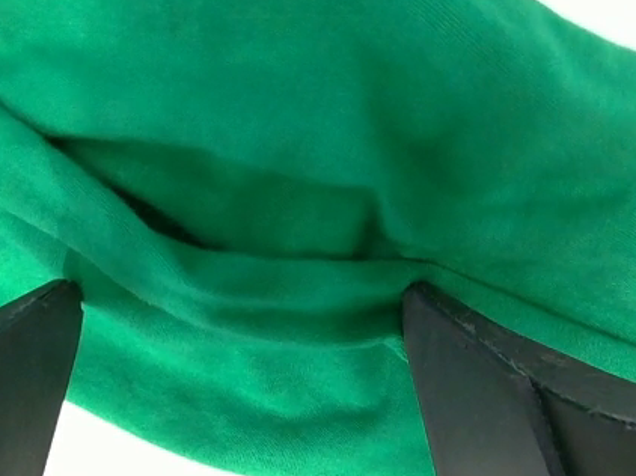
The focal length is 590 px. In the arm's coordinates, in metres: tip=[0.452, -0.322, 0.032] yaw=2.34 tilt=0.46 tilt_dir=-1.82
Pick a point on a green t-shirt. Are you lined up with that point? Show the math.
Green t-shirt: pixel (201, 85)
Going straight down, the gripper lands at: (237, 282)
Offset right in the picture ≈ -0.009 m
Offset up in the picture ≈ 0.048 m
Picture right, in the arm's axes = (cos(yaw), sin(yaw)) = (cos(2.34), sin(2.34)) = (-0.696, 0.718)
Picture up, in the arm's axes = (-sin(yaw), cos(yaw)) = (-0.718, -0.696)
Move = offset right * picture right + offset up * picture up = -0.009 * (-0.696, 0.718) + 0.048 * (-0.718, -0.696) = (-0.028, -0.040) m
New position = tip + move = (0.452, -0.322) + (-0.028, -0.040) = (0.424, -0.362) m
Length of the move = sqrt((-0.028)^2 + (-0.040)^2) = 0.049 m
Lined up (within 0.02 m)? 0.049 >= 0.02, so no
